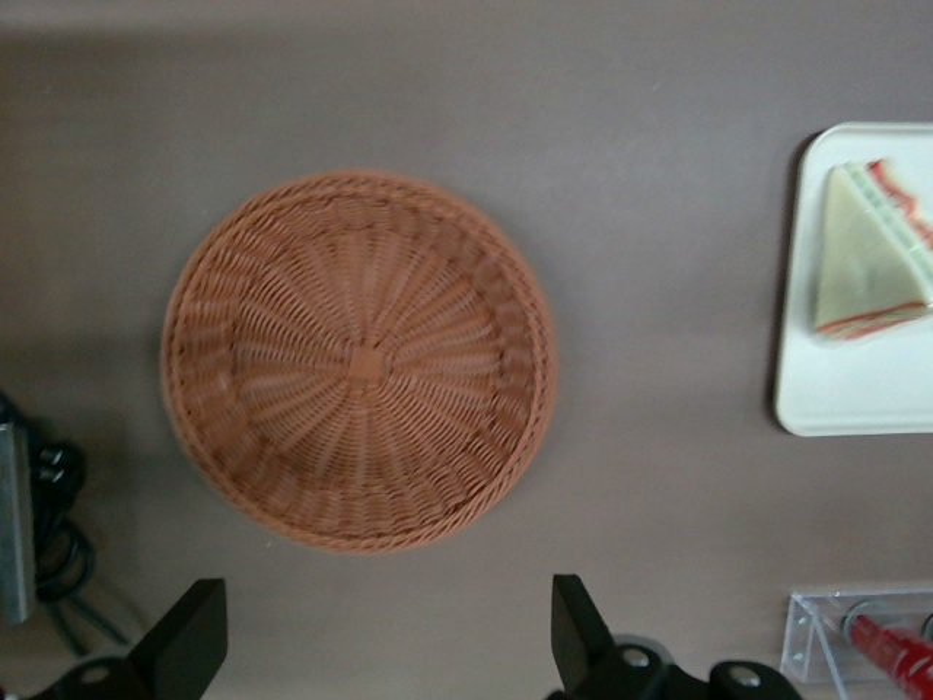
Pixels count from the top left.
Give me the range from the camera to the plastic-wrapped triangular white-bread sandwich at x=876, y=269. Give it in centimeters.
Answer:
Its depth is about 43.6 cm.
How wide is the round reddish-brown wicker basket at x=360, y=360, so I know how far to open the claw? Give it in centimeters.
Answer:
About 29.0 cm.
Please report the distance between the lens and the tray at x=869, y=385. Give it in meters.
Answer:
That's 0.514 m.
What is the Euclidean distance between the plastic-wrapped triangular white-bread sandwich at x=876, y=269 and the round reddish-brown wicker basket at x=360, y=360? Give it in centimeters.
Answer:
Straight line: 41.2 cm.
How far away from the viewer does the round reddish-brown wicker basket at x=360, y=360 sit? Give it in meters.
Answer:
Estimated at 0.461 m.
